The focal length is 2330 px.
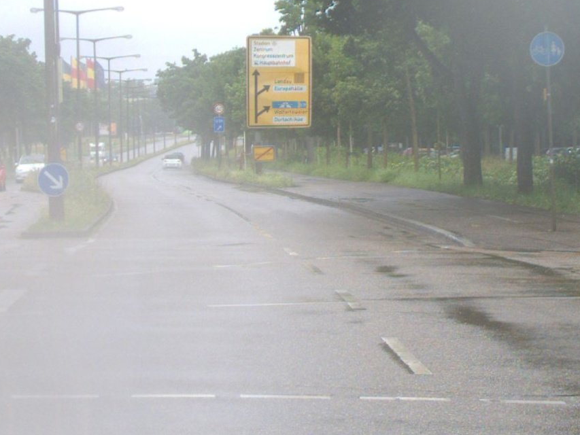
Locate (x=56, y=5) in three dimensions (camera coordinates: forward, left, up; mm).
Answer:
(41728, 4186, 3794)

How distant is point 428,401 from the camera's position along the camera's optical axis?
13.9m

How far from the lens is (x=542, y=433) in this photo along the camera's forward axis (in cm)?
1313

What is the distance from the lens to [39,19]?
41.5 metres

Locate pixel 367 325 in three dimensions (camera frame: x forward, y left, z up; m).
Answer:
(19.20, -0.64, -0.88)

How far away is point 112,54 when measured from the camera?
4171 centimetres

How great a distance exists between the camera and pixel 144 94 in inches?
1651

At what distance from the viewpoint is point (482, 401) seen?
14213 millimetres

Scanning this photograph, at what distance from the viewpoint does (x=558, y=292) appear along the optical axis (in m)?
23.5

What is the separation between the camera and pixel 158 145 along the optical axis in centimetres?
4182

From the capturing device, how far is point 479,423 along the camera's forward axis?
13.1m

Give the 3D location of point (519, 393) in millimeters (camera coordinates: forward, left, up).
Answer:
(14509, -1426, -1089)
